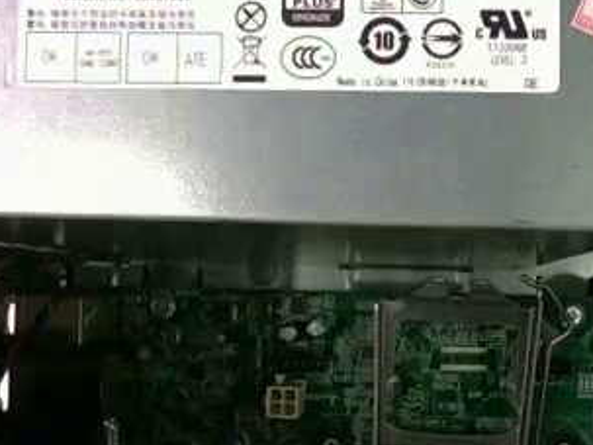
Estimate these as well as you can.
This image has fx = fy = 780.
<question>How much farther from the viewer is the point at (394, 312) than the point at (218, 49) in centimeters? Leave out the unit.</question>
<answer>13.1</answer>
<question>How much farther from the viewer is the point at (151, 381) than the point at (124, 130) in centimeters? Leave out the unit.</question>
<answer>14.2</answer>
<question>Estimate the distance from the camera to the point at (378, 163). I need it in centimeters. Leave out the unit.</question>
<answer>11.0</answer>
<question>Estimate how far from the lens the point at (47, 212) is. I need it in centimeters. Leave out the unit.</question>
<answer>11.7</answer>
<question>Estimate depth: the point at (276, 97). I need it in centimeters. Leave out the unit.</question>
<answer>11.3</answer>
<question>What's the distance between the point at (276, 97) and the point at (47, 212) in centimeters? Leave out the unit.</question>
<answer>3.6</answer>
